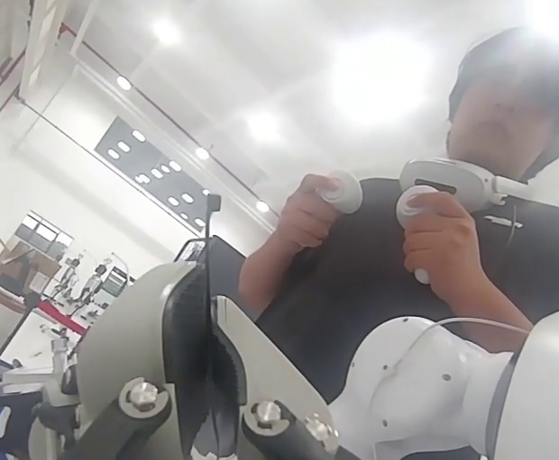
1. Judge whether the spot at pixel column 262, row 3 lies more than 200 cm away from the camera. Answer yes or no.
Yes
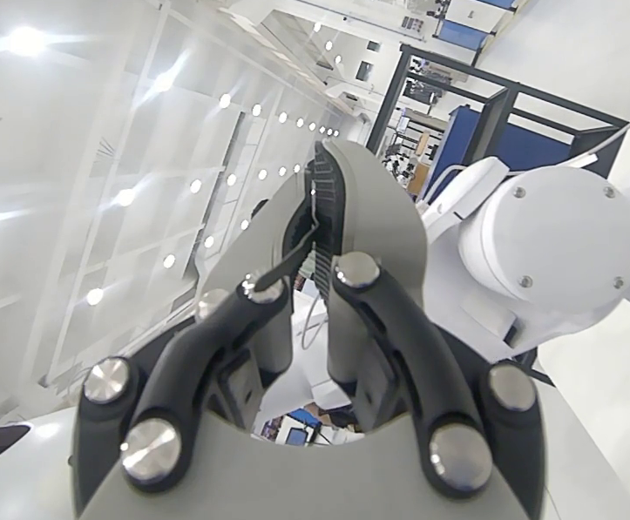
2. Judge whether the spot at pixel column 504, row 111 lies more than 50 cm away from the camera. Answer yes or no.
Yes
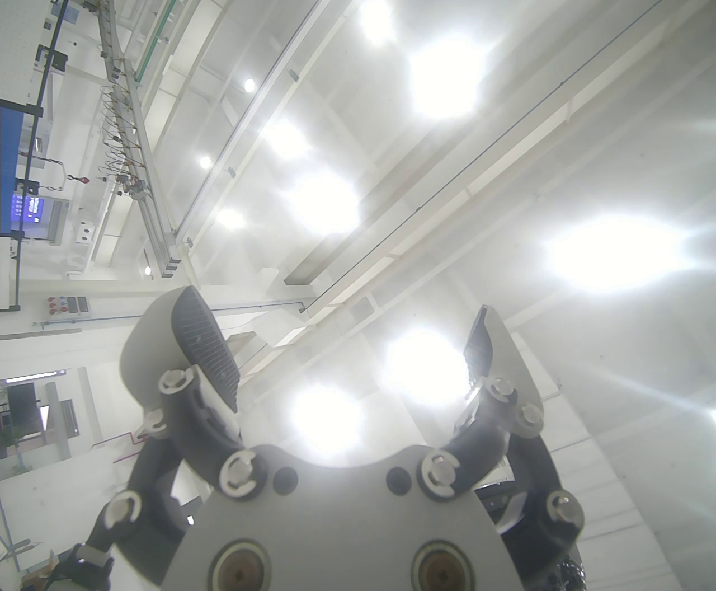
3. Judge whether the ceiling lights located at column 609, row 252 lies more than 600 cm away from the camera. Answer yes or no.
No
